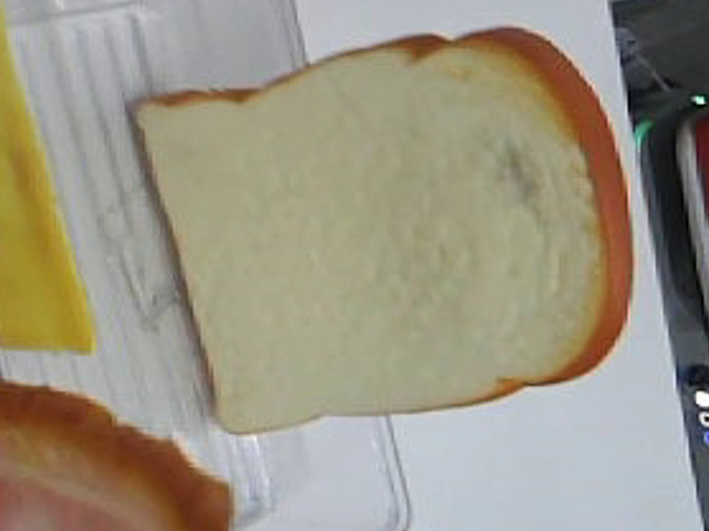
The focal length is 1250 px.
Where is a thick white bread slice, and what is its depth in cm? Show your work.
Position in the image: (397, 219)
Edges: (186, 282), (621, 176)
Size in pixels = sqrt((621 - 186)^2 + (282 - 176)^2) = 448 px
Actual size: about 13.1 cm
Distance from the camera = focal length * actual size / size in pixels = 1250 * 13.1 / 448 = 36.6 cm
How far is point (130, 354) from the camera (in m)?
0.38
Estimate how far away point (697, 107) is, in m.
1.76
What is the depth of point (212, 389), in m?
0.40
